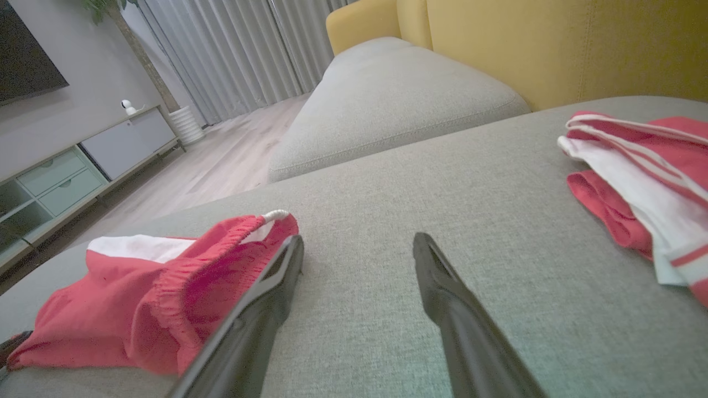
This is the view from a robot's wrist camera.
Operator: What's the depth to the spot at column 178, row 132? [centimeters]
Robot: Seen from the camera, the spot at column 178, row 132 lies at a depth of 279 cm.
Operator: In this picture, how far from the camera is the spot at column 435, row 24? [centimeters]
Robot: The z-distance from the camera to the spot at column 435, row 24 is 115 cm.
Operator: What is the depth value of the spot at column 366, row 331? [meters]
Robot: Along the camera's viewing axis, the spot at column 366, row 331 is 0.16 m out.
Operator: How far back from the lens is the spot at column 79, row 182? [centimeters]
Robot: The spot at column 79, row 182 appears at a camera distance of 174 cm.
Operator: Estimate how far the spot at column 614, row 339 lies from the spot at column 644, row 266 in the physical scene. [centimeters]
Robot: The estimated distance from the spot at column 614, row 339 to the spot at column 644, row 266 is 5 cm.
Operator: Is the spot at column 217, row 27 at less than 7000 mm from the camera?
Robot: yep
